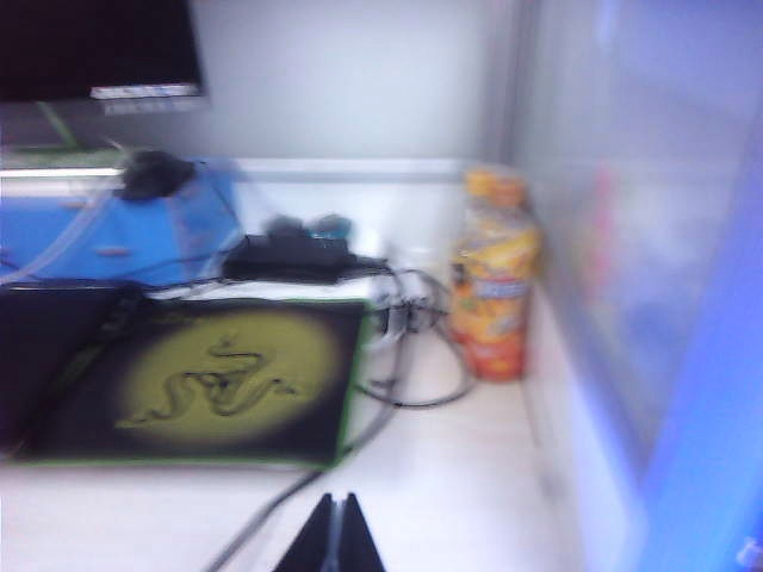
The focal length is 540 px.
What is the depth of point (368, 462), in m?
0.51
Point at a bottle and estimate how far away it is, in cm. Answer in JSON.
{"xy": [496, 247], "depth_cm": 55.6}
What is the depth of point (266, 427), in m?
0.46
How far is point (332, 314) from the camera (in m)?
0.61
